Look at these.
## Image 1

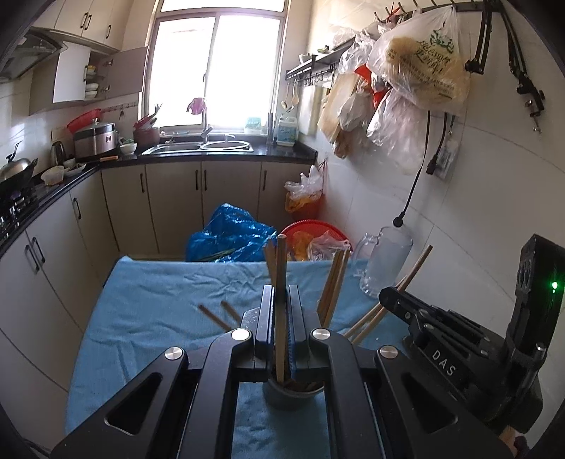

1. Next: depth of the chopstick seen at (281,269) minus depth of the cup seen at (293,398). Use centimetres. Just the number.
-8.5
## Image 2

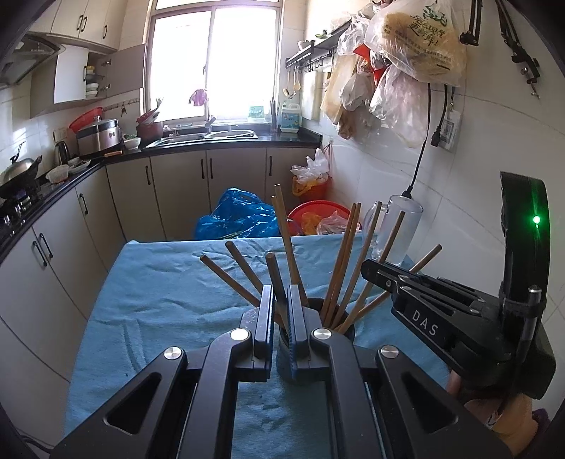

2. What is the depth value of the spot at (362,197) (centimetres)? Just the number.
90.9
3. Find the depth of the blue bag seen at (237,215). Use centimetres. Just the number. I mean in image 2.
82.0
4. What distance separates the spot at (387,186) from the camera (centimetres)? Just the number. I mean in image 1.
70.4
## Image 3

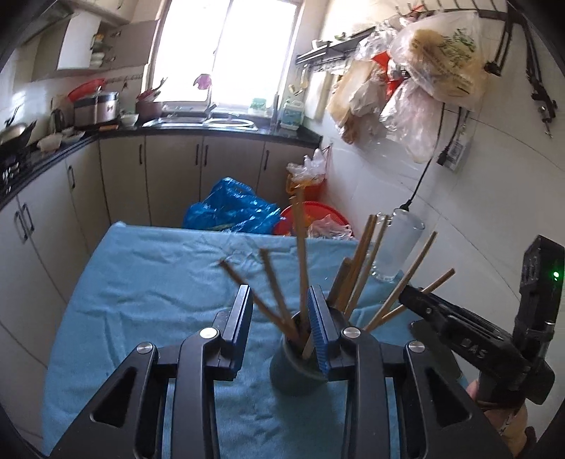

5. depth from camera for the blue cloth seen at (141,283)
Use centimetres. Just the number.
30.4
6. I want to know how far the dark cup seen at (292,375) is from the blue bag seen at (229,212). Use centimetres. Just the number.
65.4
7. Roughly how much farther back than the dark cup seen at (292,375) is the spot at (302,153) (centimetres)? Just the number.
110.3
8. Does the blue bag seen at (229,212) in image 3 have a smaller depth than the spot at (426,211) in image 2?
no
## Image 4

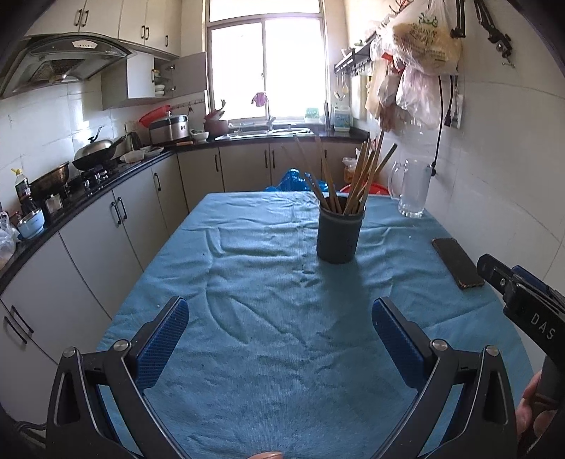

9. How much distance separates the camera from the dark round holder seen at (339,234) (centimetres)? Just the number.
35.0
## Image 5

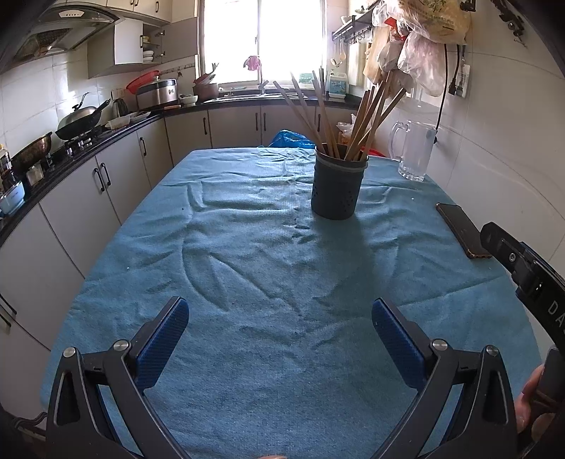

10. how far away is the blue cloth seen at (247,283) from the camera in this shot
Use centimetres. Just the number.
24.1
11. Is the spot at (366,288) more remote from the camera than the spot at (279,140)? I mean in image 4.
no
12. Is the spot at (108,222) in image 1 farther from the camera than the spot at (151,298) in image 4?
yes
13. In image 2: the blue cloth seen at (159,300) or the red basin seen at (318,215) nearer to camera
blue cloth
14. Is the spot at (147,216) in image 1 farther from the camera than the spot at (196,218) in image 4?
yes
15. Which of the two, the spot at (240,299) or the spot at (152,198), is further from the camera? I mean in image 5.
spot at (152,198)
